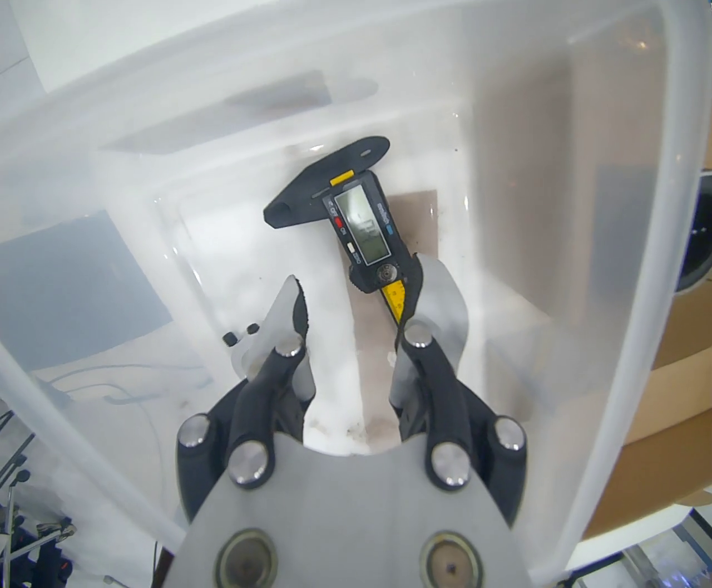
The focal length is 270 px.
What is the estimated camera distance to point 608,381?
8.8 cm

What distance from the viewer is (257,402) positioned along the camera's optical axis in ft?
0.230

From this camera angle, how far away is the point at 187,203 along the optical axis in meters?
0.140

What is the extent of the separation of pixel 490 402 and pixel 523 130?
190 millimetres

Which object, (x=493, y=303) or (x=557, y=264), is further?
(x=493, y=303)

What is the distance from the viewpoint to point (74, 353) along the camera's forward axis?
175 millimetres

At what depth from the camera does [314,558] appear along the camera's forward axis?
44mm

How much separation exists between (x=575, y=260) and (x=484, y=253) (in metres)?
0.068

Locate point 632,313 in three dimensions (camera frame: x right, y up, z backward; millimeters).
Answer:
(82, -9, -74)

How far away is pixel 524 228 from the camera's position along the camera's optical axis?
4.61 inches

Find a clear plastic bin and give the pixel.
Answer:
(628, 234)

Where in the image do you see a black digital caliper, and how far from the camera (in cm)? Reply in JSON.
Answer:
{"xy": [365, 234], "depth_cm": 11.7}

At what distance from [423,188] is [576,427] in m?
0.134

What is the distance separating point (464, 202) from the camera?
0.148m

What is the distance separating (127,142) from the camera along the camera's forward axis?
0.125 meters

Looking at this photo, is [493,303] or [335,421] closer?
[493,303]

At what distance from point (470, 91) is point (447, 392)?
0.455ft

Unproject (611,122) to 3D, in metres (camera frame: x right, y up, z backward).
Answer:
(0.068, 0.042, -0.064)

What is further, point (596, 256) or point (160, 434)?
point (160, 434)
